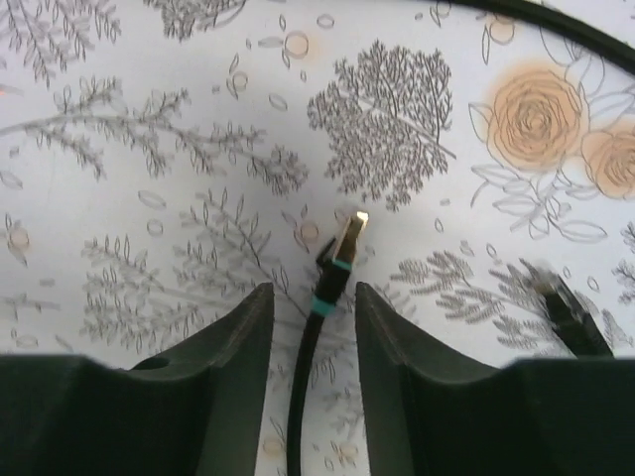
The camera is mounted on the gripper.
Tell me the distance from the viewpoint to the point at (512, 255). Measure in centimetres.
16.2 cm
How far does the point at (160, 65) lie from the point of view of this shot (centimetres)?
14.8 cm
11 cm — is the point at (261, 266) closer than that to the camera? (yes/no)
no
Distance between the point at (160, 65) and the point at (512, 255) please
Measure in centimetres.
16.0 cm
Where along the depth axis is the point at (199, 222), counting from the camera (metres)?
0.157 m
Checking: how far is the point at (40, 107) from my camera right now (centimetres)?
14.9 cm
